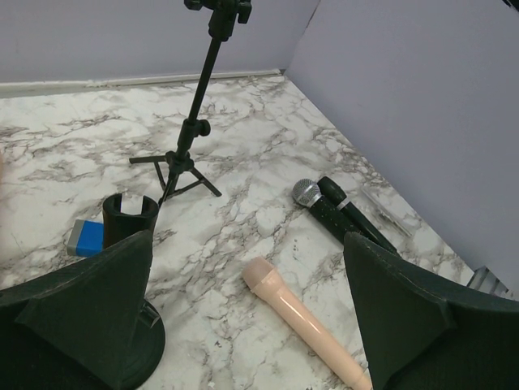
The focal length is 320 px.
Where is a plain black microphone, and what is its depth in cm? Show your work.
Location: (306, 194)
Opposite edges: (317, 219), (332, 204)
Span in pixels = √((332 − 317)² + (219 − 204)²) = 21 px
Actual span ≈ 4.1 cm
Depth = focal length × actual span ÷ span in pixels = 320 × 4.1 ÷ 21 = 62.5 cm
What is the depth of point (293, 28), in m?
0.848
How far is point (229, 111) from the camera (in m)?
0.713
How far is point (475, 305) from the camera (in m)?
0.063
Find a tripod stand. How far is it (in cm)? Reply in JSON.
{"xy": [220, 20], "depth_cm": 29.7}
